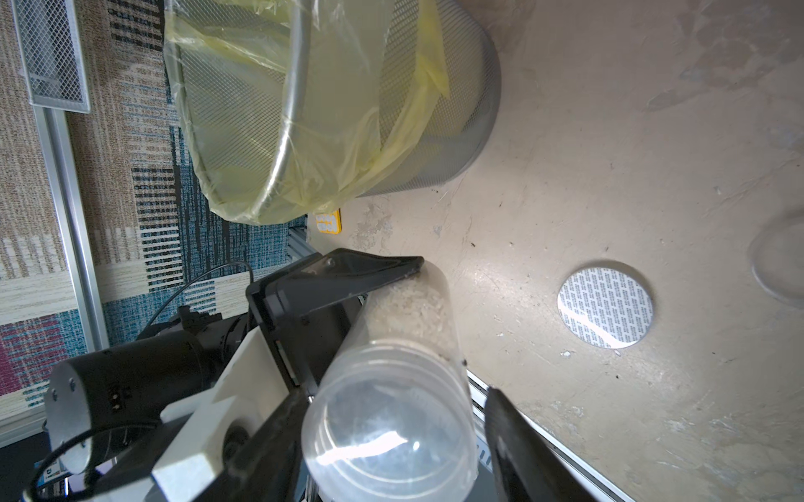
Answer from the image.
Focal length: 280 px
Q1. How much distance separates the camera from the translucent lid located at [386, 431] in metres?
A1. 0.087 meters.

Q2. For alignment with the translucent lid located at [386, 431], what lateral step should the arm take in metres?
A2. Left by 0.004 meters.

